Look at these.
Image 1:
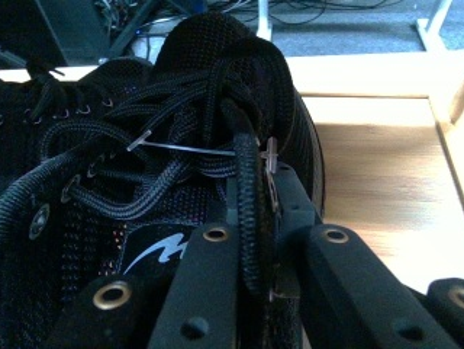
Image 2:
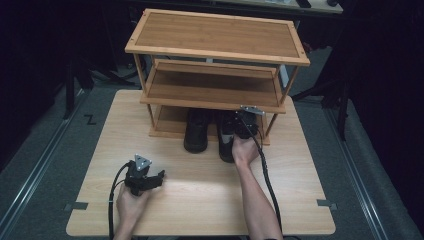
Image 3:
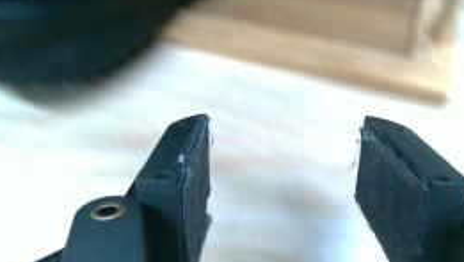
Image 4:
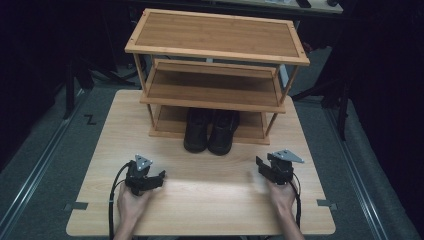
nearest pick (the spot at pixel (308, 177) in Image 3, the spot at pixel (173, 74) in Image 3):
The spot at pixel (308, 177) in Image 3
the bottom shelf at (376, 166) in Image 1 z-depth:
23 cm
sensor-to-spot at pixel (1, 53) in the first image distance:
127 cm
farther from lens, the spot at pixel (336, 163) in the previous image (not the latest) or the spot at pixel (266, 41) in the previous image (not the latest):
The spot at pixel (266, 41) in the previous image (not the latest)
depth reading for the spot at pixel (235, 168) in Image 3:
17 cm
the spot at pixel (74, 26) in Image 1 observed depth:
132 cm
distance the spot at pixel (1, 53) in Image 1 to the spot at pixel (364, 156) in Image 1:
153 cm
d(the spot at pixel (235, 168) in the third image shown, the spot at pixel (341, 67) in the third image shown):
7 cm
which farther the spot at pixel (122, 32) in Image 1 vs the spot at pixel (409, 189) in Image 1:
The spot at pixel (122, 32) in Image 1
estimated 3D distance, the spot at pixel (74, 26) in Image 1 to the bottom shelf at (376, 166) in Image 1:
147 cm
